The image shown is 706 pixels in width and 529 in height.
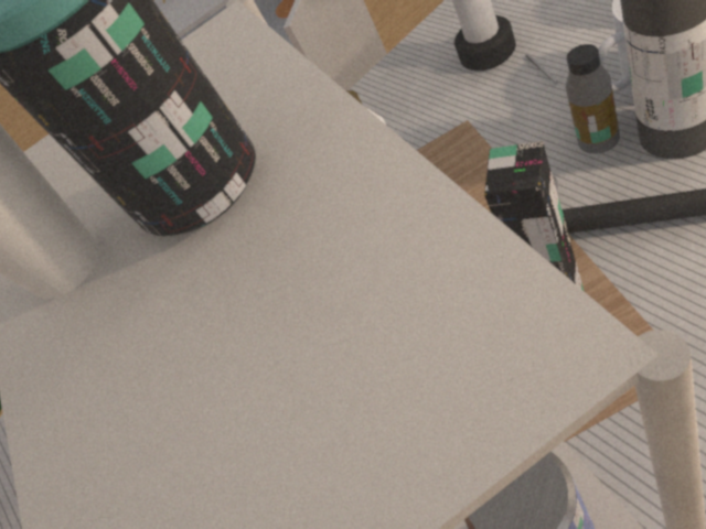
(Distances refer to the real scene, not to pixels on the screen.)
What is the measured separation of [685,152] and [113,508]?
613mm

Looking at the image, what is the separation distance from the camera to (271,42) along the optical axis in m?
0.49

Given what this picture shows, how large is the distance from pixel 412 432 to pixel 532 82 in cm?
67.3

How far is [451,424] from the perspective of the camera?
0.26 m

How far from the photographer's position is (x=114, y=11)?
0.31m

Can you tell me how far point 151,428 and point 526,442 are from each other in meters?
0.17

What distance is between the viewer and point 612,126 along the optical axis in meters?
0.72

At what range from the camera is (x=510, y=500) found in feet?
1.46

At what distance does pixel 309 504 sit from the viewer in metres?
0.27

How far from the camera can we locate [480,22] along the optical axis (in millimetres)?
853

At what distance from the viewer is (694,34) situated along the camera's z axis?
0.59 m

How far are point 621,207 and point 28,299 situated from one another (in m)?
0.51

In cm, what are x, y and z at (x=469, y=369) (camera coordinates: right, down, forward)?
(4.5, 4.1, 27.4)

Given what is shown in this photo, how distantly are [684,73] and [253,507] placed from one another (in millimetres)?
541

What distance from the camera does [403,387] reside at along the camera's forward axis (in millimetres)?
281

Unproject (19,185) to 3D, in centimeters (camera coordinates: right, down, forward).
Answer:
(-17.0, -4.0, 36.1)

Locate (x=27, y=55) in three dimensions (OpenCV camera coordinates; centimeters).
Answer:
(-13.9, -8.9, 30.2)
